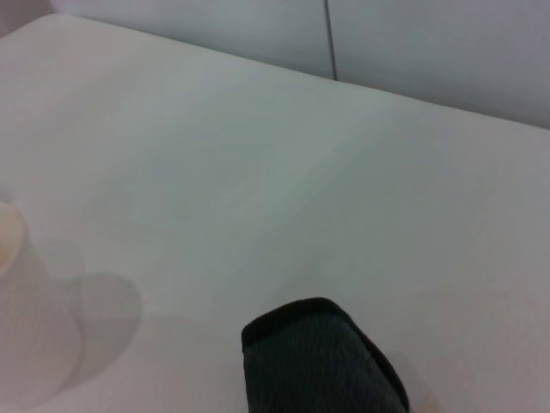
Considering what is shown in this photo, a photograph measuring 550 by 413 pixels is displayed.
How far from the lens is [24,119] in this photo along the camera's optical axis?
18.74 inches

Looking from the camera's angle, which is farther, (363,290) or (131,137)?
(131,137)

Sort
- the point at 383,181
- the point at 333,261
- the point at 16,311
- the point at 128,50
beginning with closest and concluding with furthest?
the point at 16,311, the point at 333,261, the point at 383,181, the point at 128,50

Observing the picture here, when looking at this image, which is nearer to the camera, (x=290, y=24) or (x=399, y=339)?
(x=399, y=339)

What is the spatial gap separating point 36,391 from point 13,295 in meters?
0.062

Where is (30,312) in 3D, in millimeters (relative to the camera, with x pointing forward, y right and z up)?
(231, -110, -46)

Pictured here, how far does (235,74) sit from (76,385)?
29.4 centimetres

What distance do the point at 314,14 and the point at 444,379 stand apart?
29.3 cm

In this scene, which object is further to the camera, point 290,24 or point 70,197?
point 290,24

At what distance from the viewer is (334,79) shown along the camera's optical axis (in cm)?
44.3

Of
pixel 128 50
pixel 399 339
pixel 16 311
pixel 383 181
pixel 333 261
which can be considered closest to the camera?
pixel 16 311

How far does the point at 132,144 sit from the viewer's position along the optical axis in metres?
0.413

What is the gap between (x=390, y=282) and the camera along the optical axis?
0.275m

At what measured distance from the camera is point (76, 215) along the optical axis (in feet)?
1.190

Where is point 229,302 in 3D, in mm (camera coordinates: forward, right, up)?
(285, -28, -52)

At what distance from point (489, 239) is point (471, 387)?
0.087 m

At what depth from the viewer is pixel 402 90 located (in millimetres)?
407

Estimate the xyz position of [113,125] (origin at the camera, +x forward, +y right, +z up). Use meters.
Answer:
(0.441, -0.141, 0.070)

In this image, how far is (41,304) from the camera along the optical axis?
23.8 centimetres

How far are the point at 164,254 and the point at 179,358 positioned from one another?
75mm

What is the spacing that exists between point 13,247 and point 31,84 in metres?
0.337

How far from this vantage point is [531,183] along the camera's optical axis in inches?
12.04

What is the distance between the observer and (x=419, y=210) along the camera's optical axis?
30.7 cm
